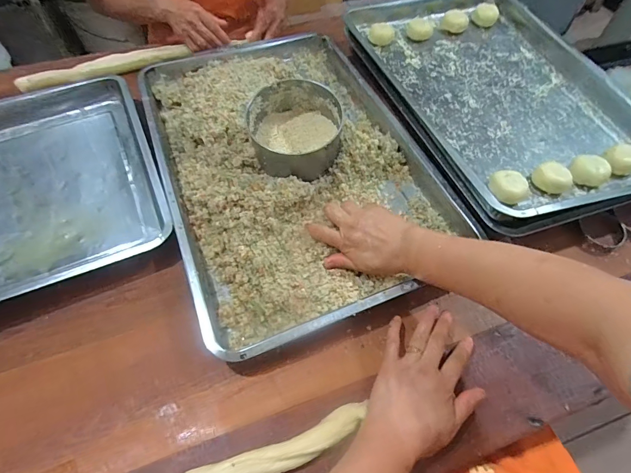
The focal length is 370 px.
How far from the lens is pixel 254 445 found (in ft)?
1.341

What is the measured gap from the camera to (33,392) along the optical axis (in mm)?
441

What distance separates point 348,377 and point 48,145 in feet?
2.113

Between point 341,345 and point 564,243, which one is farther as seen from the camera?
point 564,243

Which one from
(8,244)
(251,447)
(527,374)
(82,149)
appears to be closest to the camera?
(251,447)

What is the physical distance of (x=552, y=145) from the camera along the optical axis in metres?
0.619

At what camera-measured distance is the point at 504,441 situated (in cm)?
41.6

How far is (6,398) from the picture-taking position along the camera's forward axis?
1.431 feet

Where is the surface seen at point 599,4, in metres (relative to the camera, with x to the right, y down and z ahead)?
(1.532, -1.253, 1.982)

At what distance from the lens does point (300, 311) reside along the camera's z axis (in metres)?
0.469

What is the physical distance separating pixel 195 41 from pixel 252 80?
19.0 centimetres

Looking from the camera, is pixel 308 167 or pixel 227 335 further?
pixel 308 167

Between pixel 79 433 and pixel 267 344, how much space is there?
0.771ft

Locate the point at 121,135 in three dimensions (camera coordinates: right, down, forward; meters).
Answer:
(-0.346, -0.181, 0.653)

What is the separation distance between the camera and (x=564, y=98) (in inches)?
27.22

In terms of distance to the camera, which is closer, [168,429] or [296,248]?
[168,429]

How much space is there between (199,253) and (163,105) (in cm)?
32.3

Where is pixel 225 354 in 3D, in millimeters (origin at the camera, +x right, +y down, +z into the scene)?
(-102, 134, 416)

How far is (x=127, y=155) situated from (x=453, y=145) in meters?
0.550

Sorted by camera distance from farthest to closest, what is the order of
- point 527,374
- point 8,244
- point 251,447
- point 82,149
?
point 82,149
point 8,244
point 527,374
point 251,447

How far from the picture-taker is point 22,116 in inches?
25.84

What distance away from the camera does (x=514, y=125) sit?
0.644m

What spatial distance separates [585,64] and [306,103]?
0.533 metres
